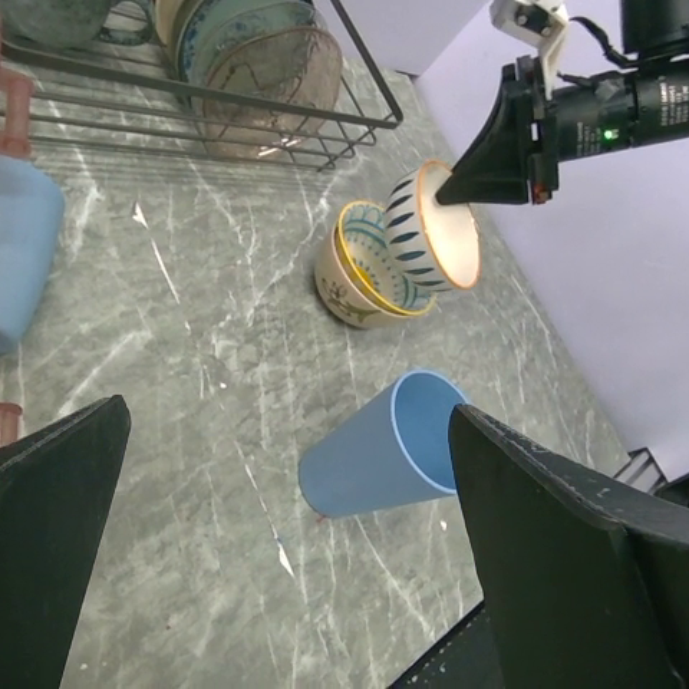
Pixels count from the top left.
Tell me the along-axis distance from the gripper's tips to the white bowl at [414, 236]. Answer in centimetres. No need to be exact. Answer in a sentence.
The approach-axis offset between the TCP and the white bowl at [414, 236] is 27 cm.

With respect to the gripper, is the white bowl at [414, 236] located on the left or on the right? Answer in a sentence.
The lateral correction needed for the white bowl at [414, 236] is to the right.

